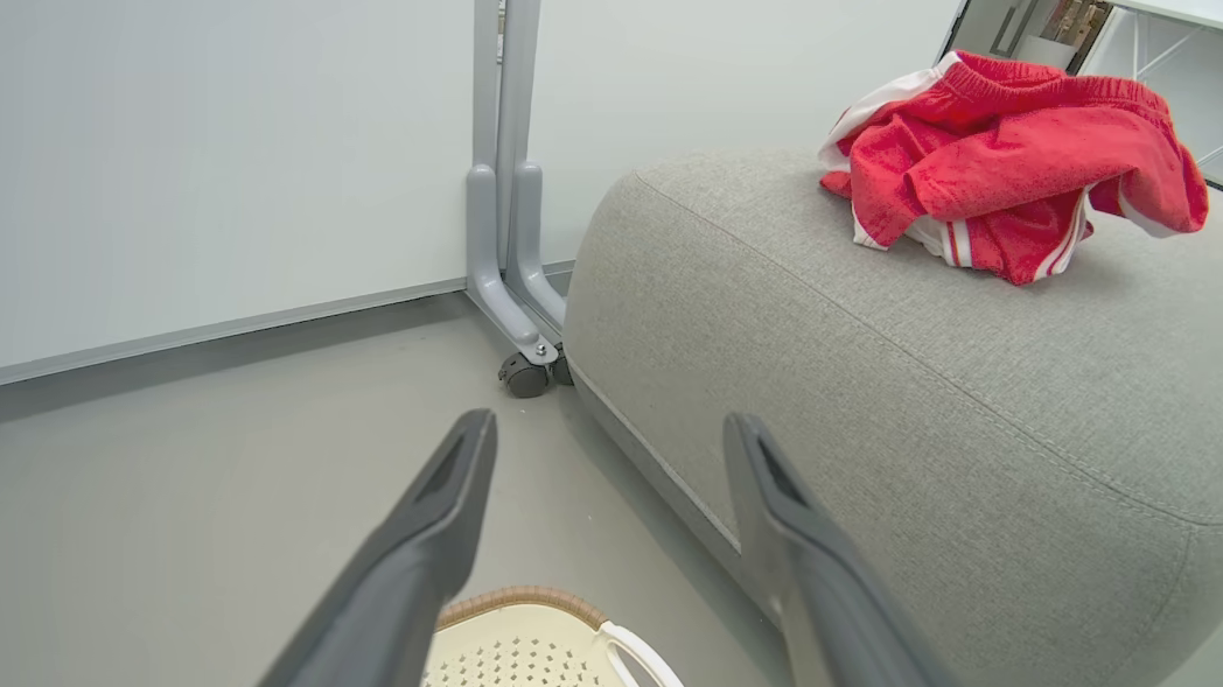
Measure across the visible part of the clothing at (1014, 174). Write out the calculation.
Physical span ≈ 13.9 cm
Edge pixels: (998, 274), (1032, 65)
Span in the image = √((1032 − 998)² + (274 − 65)²) = 212 px
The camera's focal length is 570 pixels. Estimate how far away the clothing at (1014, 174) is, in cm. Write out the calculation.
Distance = focal length × physical span / span in the image = 570 × 13.9 / 212 = 37.4 cm
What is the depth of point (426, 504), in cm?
8.4
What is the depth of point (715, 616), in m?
0.56
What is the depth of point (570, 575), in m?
0.56
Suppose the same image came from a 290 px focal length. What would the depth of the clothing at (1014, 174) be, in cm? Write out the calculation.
Distance = focal length × physical span / span in the image = 290 × 13.9 / 212 = 19.0 cm
